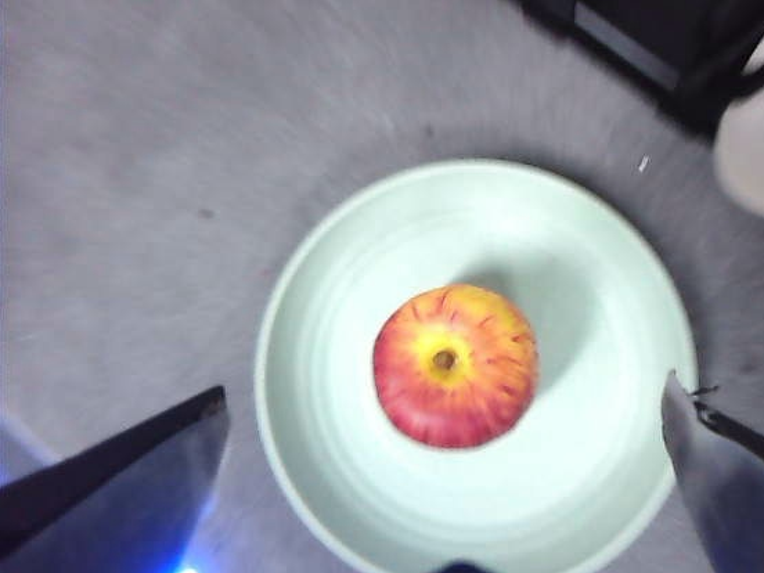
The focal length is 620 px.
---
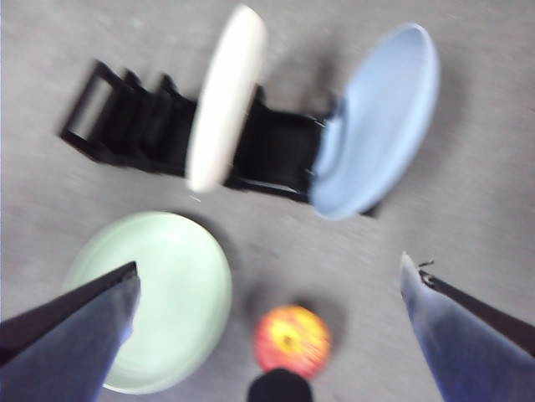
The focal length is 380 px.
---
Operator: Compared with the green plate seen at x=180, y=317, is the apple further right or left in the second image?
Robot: right
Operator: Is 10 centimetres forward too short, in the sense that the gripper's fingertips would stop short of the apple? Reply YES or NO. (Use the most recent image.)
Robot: YES
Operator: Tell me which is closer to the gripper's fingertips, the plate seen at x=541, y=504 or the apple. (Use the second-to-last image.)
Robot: the apple
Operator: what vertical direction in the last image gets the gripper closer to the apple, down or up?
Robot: down
